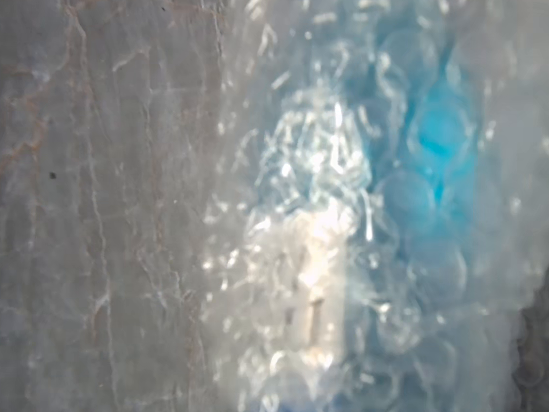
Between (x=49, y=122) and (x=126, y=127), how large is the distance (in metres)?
0.050

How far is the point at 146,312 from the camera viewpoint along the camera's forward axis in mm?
153

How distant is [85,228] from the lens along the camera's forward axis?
0.571 feet

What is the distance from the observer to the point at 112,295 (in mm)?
163

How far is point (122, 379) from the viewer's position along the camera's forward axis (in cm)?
15.8

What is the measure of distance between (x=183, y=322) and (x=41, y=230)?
9.2 cm

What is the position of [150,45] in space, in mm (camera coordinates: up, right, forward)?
(64, -51, 161)

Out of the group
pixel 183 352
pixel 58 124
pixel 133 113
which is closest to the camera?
pixel 183 352

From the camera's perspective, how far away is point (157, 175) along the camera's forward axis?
0.509 feet

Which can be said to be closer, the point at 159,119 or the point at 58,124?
the point at 159,119

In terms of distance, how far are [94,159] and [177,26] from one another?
0.068 meters

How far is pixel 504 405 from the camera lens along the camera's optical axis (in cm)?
8.3

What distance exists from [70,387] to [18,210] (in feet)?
0.283

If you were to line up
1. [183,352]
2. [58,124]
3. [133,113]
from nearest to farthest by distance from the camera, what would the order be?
[183,352] < [133,113] < [58,124]

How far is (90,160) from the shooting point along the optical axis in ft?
0.574

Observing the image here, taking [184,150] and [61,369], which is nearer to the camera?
[184,150]

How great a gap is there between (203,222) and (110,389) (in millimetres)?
84

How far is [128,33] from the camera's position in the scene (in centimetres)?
16.8

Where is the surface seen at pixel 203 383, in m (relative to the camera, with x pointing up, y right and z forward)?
(-0.066, -0.027, 0.137)

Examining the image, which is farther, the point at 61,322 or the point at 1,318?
the point at 1,318

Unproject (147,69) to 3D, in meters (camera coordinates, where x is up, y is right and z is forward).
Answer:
(0.054, -0.052, 0.161)

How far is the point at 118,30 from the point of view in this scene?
0.171 meters

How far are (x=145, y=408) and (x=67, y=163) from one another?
112 millimetres
